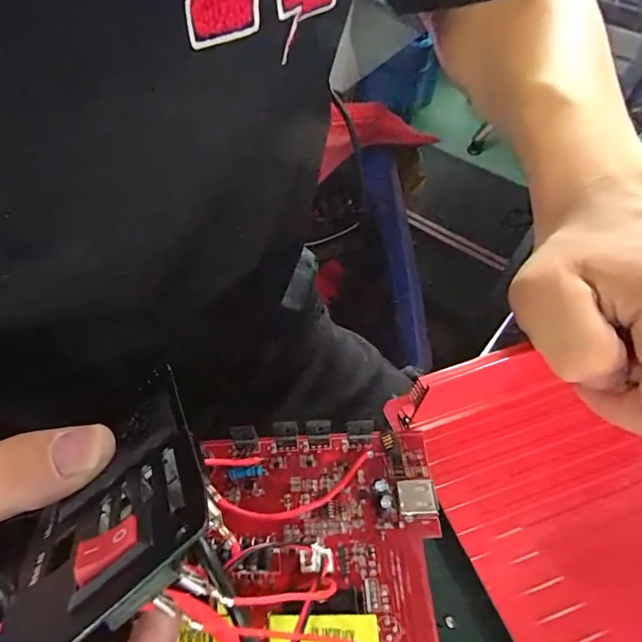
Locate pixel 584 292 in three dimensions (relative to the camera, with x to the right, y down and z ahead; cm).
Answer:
(9.1, -0.8, 17.9)

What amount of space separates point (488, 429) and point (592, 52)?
199 mm

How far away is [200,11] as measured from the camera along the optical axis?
17.8 centimetres

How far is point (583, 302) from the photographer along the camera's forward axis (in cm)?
17.6

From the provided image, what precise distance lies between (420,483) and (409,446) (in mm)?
19

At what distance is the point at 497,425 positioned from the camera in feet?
0.799

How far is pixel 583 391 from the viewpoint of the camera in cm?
19.9

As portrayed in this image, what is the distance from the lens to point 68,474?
0.396ft

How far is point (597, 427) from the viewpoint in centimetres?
23.2

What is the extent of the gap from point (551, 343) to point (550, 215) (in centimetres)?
8.1

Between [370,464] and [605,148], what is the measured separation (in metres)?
0.178

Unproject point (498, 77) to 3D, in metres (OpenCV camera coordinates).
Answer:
(0.091, -0.126, 0.276)

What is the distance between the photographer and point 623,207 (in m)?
0.210

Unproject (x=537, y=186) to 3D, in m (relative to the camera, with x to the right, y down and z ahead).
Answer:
(0.101, -0.061, 0.246)

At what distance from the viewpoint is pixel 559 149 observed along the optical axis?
9.49 inches

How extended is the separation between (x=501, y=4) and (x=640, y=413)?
22.5 centimetres

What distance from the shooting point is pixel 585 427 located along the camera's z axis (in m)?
0.235
